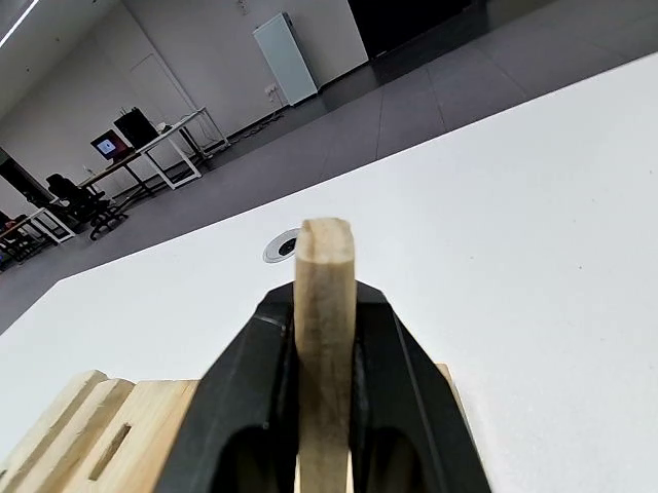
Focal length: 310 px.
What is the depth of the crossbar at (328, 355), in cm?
6.8
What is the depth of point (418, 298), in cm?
21.4
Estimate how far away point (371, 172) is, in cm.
39.8
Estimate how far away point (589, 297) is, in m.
0.163
